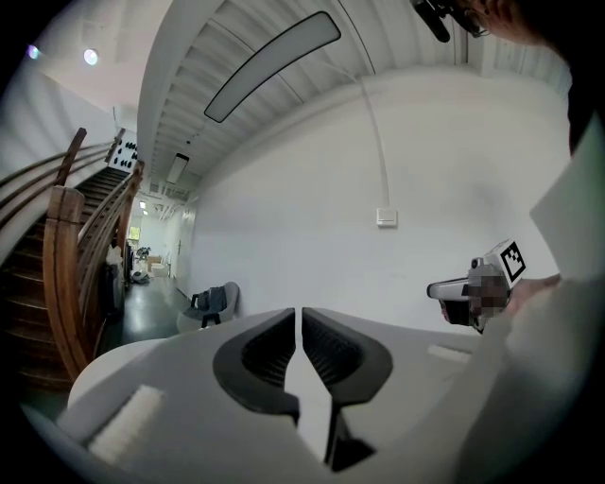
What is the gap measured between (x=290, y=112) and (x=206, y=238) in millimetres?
1904

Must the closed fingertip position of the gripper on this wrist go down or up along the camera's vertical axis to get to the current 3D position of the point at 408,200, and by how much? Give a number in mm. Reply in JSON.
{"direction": "up", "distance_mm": 235}

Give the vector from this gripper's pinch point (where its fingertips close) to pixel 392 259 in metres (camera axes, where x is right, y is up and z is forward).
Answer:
(0.408, -0.036, 0.466)

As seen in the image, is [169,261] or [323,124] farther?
[169,261]

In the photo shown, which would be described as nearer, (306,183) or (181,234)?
(306,183)

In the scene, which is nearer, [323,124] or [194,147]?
[323,124]

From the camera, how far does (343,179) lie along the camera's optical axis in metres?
0.77

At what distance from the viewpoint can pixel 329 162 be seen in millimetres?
837

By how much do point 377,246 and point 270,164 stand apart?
1099 millimetres

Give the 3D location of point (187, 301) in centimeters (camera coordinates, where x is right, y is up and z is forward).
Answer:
(-200.3, -109.2, 202.0)

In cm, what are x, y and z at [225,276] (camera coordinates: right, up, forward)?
(-78.8, -38.7, 136.8)

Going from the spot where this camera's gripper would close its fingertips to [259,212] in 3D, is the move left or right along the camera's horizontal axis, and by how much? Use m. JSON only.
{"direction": "left", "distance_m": 0.356}

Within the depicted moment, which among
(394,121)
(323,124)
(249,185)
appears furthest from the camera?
(249,185)

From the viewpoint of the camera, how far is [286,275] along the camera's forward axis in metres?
0.91

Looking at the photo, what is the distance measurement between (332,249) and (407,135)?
773 mm

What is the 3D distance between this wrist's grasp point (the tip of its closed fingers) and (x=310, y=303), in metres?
0.74

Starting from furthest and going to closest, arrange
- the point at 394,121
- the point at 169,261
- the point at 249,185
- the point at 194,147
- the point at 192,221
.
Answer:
the point at 169,261 → the point at 192,221 → the point at 194,147 → the point at 249,185 → the point at 394,121

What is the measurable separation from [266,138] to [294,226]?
3.721 ft

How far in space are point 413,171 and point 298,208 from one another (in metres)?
0.69

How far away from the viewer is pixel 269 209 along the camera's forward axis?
109.3cm

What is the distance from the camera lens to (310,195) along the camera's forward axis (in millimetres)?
886

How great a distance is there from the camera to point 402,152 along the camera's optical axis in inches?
23.04

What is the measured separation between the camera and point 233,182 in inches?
61.48

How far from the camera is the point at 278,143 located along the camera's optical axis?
117.9 centimetres

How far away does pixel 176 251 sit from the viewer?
2890mm

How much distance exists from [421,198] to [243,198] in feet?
4.67

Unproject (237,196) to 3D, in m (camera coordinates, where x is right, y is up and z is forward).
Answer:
(-0.683, 0.474, 1.439)
